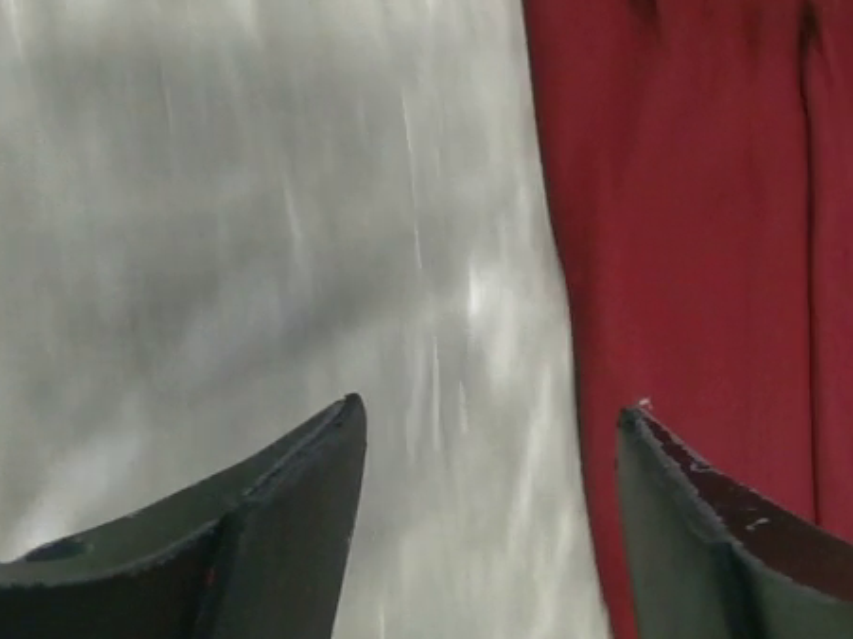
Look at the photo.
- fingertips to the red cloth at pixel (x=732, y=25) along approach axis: 0.180 meters.
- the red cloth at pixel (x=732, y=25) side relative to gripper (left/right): Right.
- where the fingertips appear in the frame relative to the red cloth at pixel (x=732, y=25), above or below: Below.
